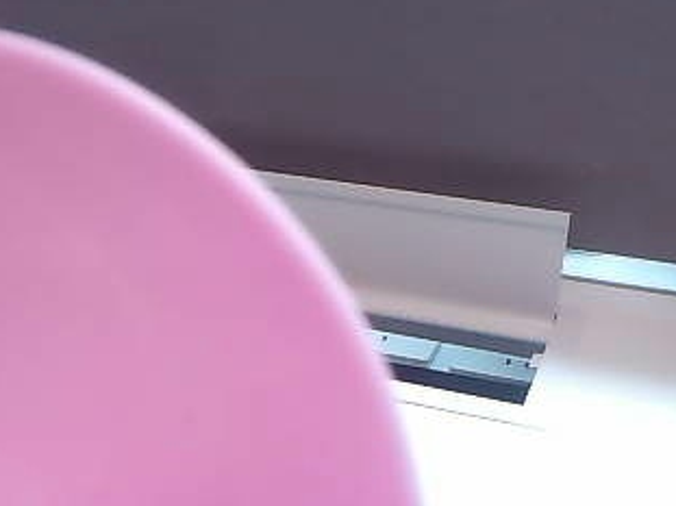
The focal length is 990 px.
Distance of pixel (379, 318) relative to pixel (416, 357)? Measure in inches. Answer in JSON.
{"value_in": 2}

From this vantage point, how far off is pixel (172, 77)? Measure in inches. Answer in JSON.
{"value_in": 22}

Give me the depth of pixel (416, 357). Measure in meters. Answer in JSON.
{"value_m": 0.47}

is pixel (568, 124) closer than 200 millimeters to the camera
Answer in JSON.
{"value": false}

